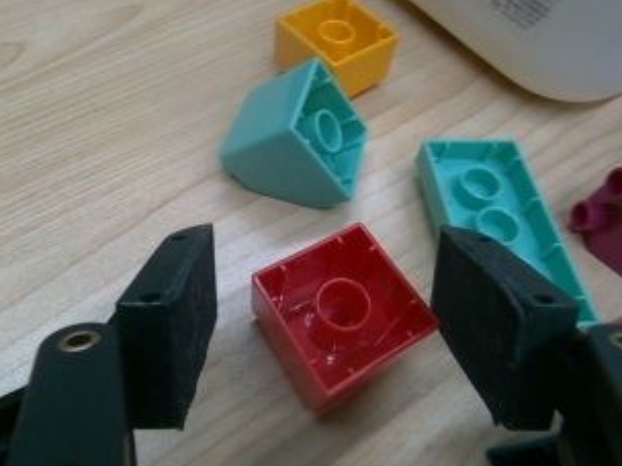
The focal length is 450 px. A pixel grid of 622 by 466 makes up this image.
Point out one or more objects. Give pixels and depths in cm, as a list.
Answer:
- red brick [340, 321]: 10.8 cm
- flat teal plate [490, 199]: 13.7 cm
- teal slope [289, 144]: 12.0 cm

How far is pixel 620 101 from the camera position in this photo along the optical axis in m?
0.191

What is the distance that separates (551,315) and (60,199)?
0.131 m

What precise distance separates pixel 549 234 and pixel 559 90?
6.8cm

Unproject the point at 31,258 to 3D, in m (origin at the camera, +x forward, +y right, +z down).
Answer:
(0.120, -0.079, 0.007)

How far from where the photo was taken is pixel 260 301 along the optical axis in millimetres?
103

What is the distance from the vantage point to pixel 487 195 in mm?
145

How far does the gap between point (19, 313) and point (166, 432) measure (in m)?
0.051

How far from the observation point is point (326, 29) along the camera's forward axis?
0.158 metres

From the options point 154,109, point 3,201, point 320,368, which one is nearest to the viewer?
point 320,368

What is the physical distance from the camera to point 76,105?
0.497ft

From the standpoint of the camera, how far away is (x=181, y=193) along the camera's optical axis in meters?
0.138

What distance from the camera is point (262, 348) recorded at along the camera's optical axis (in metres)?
0.116

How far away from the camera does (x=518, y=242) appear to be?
5.31 inches

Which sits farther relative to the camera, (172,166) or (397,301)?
(172,166)

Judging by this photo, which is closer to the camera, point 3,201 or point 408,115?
point 3,201

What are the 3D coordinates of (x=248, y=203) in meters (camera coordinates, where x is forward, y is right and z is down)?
(0.139, -0.020, -0.009)

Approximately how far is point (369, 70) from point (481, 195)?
59mm
